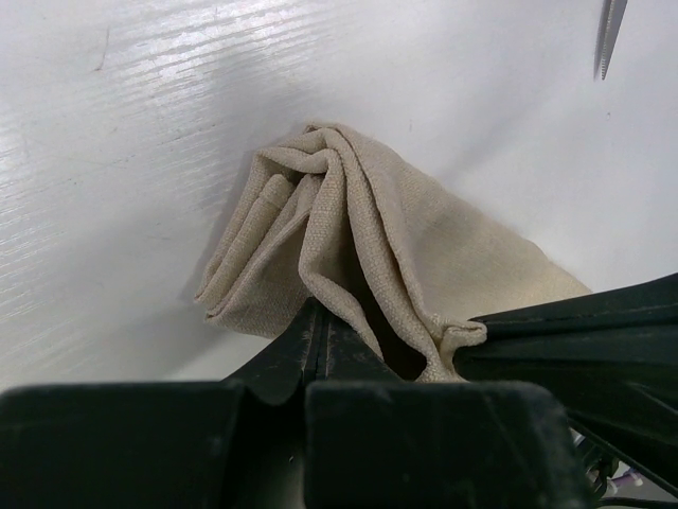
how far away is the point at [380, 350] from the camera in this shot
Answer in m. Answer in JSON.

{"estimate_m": 0.116}

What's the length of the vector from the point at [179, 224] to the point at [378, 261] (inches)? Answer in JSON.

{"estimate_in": 2.8}

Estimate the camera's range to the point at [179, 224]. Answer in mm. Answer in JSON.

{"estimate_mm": 138}

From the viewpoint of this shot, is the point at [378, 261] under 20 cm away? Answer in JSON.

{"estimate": true}

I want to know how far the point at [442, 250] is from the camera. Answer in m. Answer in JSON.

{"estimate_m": 0.184}

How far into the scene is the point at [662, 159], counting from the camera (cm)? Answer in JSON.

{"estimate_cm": 32.3}

